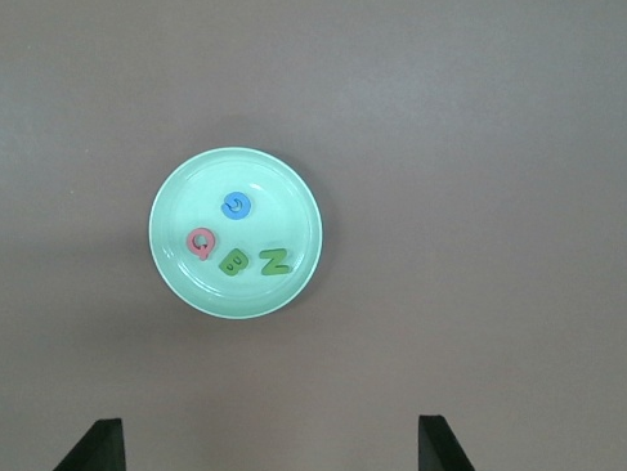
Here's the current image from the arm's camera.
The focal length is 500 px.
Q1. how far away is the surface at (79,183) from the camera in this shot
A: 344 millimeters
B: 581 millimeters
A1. B

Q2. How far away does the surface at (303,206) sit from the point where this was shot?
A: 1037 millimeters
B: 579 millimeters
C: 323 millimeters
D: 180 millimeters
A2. B

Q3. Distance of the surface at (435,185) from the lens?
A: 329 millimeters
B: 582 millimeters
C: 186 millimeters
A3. B

